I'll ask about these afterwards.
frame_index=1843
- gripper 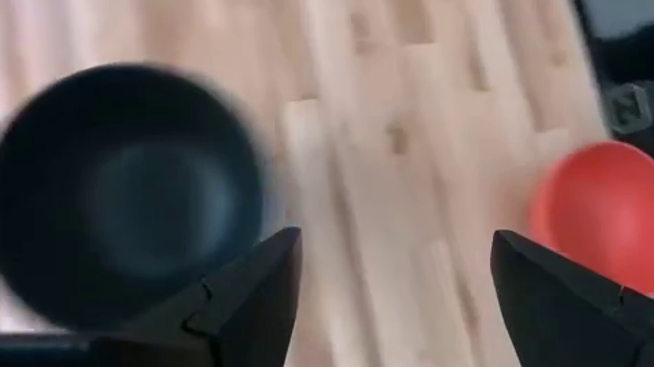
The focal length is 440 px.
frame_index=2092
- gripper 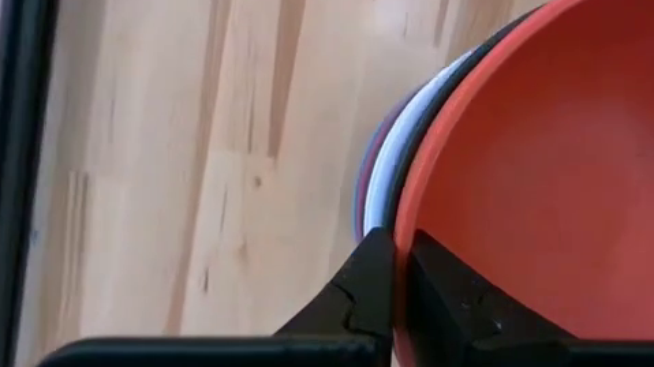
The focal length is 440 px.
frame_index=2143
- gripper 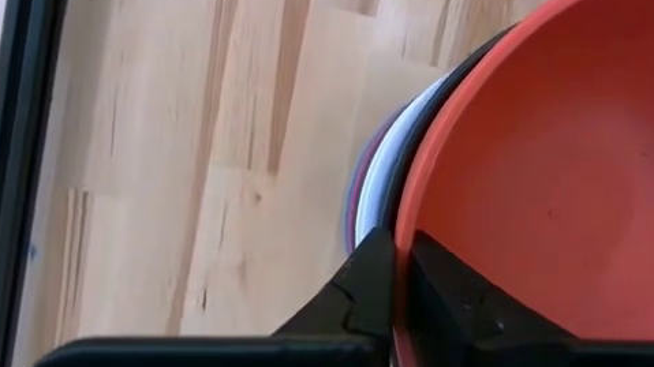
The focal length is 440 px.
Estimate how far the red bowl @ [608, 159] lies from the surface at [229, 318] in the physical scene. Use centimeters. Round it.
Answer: 24 centimetres
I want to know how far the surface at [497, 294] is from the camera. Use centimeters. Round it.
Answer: 7 centimetres
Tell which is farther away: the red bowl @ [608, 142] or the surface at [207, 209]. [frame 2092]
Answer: the surface at [207, 209]
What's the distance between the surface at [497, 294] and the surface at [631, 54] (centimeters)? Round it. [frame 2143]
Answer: 9 centimetres
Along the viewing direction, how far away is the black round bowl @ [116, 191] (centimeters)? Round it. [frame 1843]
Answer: 37 centimetres
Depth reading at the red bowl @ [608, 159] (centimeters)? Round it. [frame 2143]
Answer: 13 centimetres
